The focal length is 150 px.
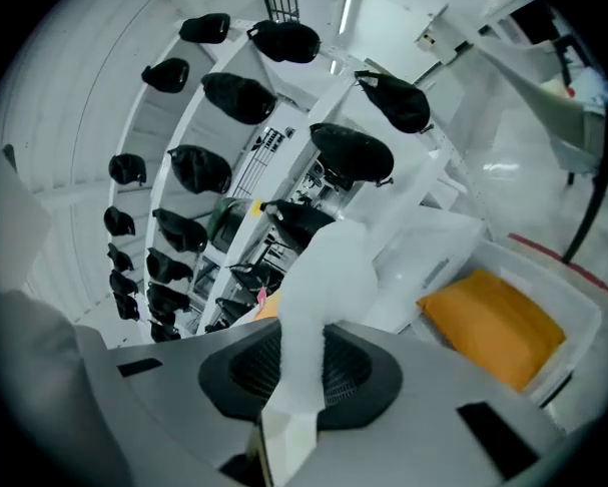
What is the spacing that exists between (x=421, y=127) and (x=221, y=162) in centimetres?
63.5

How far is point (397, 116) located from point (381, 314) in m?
0.920

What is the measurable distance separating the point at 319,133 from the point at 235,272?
0.510 metres

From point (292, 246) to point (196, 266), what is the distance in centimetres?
126.3

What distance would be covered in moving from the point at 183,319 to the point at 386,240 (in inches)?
209.61

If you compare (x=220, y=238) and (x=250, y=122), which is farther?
(x=220, y=238)

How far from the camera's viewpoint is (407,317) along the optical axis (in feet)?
2.031

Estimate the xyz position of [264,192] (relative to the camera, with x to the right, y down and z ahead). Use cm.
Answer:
(-12.1, -15.6, 44.6)

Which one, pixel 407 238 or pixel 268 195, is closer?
pixel 268 195

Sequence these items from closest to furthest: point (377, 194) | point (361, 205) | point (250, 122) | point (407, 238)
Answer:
point (250, 122) < point (377, 194) < point (361, 205) < point (407, 238)

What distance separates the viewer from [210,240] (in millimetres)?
734

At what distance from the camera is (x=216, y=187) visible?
0.433 m

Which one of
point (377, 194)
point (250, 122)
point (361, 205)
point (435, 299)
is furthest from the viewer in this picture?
point (361, 205)

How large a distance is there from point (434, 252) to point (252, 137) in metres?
1.322

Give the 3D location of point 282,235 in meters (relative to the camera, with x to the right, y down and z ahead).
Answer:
(-0.061, -0.022, 0.433)

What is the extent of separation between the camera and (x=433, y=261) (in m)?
0.643

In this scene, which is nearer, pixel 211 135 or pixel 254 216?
pixel 254 216

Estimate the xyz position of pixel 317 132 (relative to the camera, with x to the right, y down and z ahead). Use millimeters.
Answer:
(34, -288, 341)

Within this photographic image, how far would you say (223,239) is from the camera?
2.402 feet

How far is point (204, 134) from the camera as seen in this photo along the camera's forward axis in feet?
1.623

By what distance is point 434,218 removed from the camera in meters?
0.763

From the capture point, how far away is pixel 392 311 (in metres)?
0.721

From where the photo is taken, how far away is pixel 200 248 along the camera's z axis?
1.659 feet
